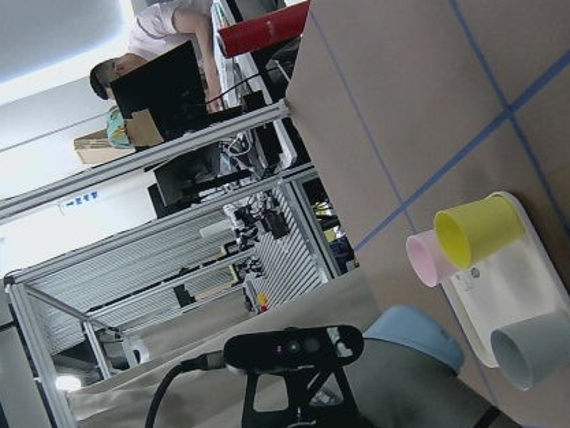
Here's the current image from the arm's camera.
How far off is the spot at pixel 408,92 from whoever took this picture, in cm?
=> Close to 92 centimetres.
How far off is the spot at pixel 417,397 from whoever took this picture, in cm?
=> Close to 53 centimetres.
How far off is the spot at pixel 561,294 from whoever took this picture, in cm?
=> Close to 73 centimetres.
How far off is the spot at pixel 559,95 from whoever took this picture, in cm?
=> Close to 62 centimetres.
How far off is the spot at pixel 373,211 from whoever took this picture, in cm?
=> Close to 125 centimetres.
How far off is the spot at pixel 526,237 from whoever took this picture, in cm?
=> Close to 75 centimetres.
